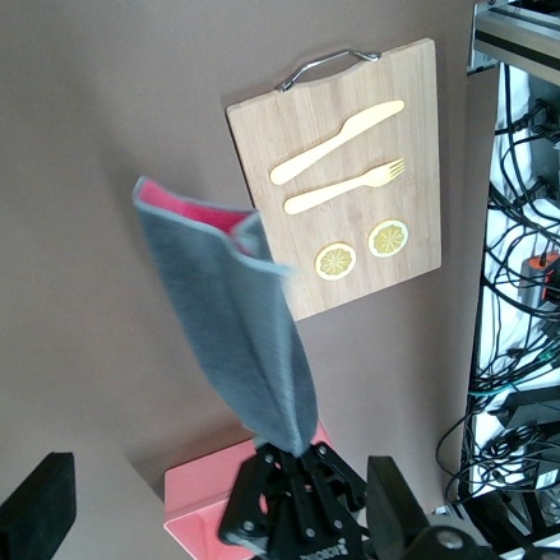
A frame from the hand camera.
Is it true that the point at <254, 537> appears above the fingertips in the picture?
No

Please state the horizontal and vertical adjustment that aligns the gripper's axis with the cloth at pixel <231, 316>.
Left 0.4 cm, then up 2.6 cm

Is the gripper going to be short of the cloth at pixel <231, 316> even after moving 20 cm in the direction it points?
No

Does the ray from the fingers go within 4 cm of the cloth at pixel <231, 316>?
Yes

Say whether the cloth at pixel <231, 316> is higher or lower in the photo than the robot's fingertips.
Higher

